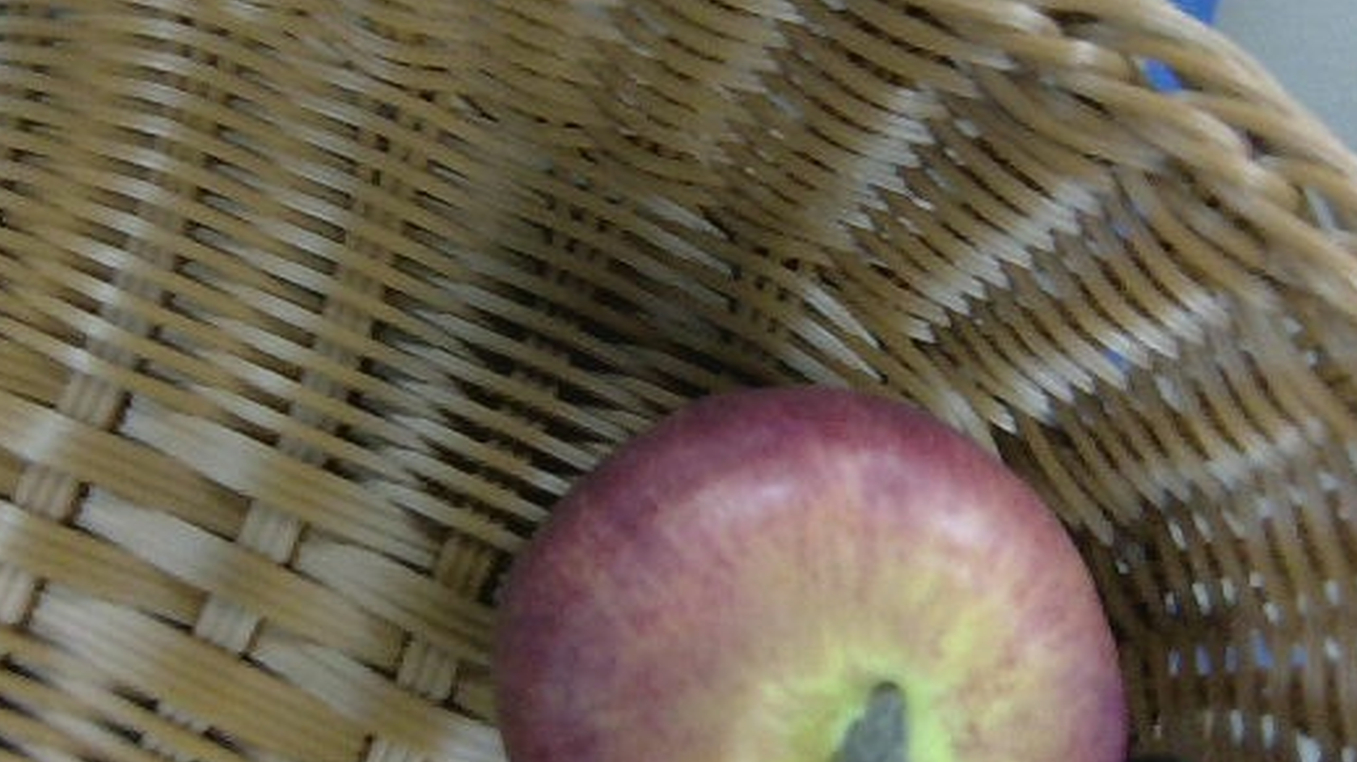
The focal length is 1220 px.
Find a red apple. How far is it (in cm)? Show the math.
Position in the image: (813, 700)
Edges: (496, 684), (1119, 684)
Apparent size = 1119 − 496 = 623 px
Real size ≈ 7.5 cm
Distance from the camera = focal length × real size / apparent size = 1220 × 7.5 / 623 = 14.7 cm
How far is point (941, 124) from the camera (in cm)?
16.3
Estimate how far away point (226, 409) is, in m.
0.19
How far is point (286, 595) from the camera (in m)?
0.19
